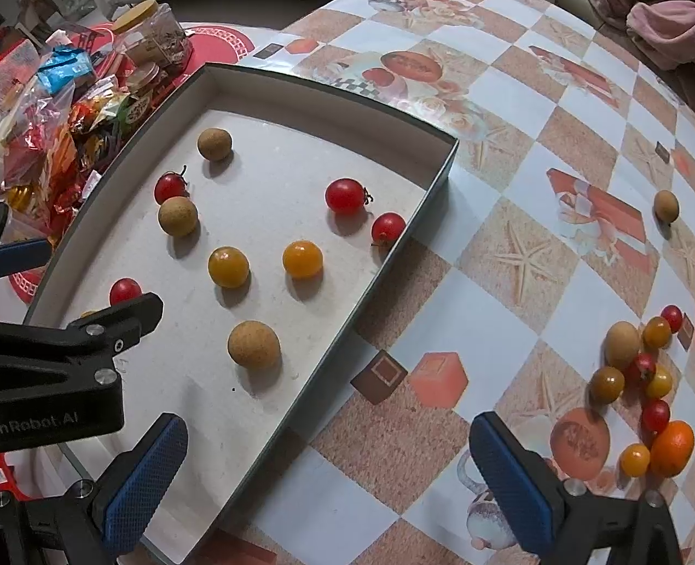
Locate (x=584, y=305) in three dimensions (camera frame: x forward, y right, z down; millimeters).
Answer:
(173, 149, 10)

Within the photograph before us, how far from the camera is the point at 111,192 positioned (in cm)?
20.6

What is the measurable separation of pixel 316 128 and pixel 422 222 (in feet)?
0.331

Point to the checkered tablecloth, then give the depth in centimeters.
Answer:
(516, 128), 21.2 centimeters

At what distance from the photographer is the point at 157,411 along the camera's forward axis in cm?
17.2

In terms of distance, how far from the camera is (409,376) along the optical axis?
173mm

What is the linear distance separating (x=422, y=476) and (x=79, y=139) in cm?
69.9

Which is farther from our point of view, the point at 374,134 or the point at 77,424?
the point at 374,134

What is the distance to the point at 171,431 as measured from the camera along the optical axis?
8.2 cm

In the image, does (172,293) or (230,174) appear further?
(230,174)

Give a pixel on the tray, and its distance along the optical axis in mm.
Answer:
[334,301], 185 mm

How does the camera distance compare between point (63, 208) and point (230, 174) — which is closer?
point (230, 174)

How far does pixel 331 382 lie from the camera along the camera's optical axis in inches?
6.91

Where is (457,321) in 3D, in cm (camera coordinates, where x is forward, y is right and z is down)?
(17.8, 6.1, 2.0)

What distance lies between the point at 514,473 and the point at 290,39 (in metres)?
0.362

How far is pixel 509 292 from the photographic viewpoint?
18.0cm

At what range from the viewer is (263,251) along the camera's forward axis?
196 millimetres

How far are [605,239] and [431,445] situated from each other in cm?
18.1

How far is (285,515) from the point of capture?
15.5 centimetres
